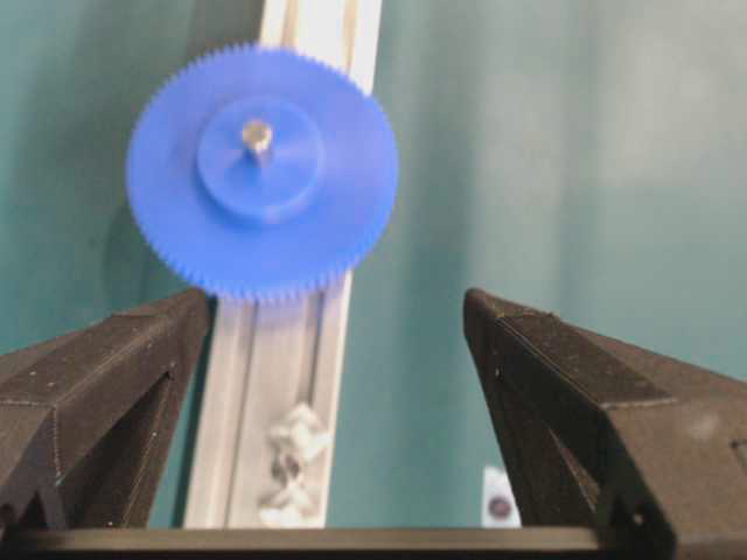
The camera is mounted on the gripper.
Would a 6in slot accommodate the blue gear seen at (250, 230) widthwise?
Yes.
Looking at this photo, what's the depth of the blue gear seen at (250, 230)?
Approximately 31.5cm.
